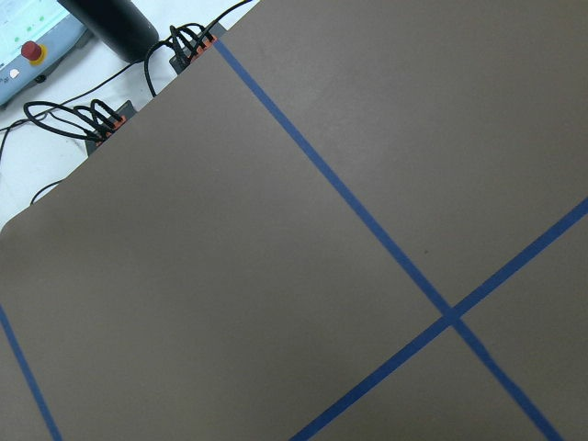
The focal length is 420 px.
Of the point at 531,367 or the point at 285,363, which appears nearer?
the point at 531,367

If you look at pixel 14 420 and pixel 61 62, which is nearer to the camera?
pixel 14 420

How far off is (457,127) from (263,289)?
0.25 metres

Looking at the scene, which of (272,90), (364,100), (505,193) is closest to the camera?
(505,193)

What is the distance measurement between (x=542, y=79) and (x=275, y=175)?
10.76 inches

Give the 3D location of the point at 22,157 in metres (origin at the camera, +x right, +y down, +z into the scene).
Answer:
(-0.440, -0.099, 0.685)

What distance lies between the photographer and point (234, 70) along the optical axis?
48.8 centimetres

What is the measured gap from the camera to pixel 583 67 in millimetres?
391

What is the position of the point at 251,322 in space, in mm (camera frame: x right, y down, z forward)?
(-43, 104, 423)

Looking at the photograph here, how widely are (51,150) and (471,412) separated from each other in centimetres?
67.7

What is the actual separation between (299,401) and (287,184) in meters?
0.21

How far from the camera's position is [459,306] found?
0.38 meters

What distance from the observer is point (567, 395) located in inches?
13.51

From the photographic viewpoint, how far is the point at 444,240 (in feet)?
1.29

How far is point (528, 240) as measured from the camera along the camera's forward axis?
0.37 m

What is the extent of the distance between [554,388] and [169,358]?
0.35m

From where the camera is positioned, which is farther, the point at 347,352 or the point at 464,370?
the point at 347,352

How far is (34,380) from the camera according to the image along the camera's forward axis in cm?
47.1

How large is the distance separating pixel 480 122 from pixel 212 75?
29.7 centimetres

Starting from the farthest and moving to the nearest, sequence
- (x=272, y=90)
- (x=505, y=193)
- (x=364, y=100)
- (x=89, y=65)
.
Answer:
1. (x=89, y=65)
2. (x=272, y=90)
3. (x=364, y=100)
4. (x=505, y=193)

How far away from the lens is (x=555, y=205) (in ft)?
1.23

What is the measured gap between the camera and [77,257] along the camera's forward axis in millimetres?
490

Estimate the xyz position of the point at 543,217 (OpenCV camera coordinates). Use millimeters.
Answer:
(221, -1, 375)
